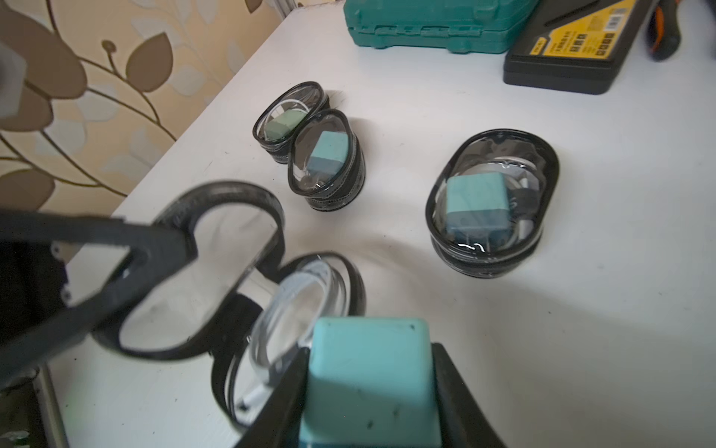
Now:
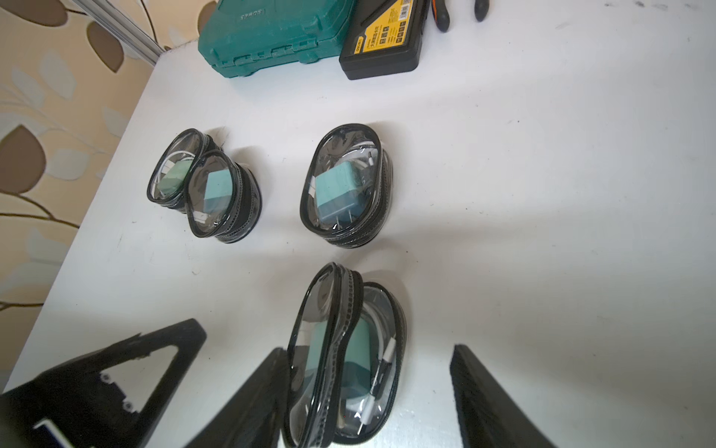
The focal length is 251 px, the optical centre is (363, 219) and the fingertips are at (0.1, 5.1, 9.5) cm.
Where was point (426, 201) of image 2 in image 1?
[591, 258]
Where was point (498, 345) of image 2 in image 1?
out of view
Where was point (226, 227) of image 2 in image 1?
[326, 193]
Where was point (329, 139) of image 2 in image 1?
[481, 139]
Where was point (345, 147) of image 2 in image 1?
[496, 155]
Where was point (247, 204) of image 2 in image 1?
[353, 177]
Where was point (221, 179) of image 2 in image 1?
[335, 141]
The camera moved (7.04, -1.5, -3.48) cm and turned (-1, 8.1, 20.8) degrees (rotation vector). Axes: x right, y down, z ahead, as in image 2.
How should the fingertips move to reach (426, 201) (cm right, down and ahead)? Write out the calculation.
Match in image 1: (591, 258)
Lens distortion: small
Corrected for the turn = (591, 258) rotated by (1, -8.1, -20.8) degrees = (532, 181)
Parallax in x = 532 − 426 = 106 px
Pixels from centre = 532 − 363 = 169 px
Depth = (focal length × move right − pixels from centre × move ahead) / parallax = (251 × 7.04 − 169 × (-3.48)) / 106 = (1767.04 − (-588.12)) / 106 = 2355.16 / 106 = 22.2 cm
Right of the camera = (x − centre x) × depth / focal length = (426 − 363) × 22.2 / 251 = 5.6 cm
Down from the camera = (y − centre y) × depth / focal length = (201 − 219) × 22.2 / 251 = -1.6 cm
From the fingertips = (right, down, depth) − fingertips = (5.6, -1.6, 22.2) − (0.1, 5.1, 9.5) = (5.5, -6.7, 12.7) cm
Between the fingers? no
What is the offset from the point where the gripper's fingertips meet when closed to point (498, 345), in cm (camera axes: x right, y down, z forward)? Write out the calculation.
Match in image 1: out of view, so can't triangulate
Depth ≈ 16.9 cm
Right of the camera ≈ 9.1 cm
Down from the camera ≈ 7.9 cm
From the fingertips = (right, down, depth) − fingertips = (9.1, 7.9, 16.9) − (0.1, 5.1, 9.5) = (9.0, 2.8, 7.4) cm
Between the fingers? no
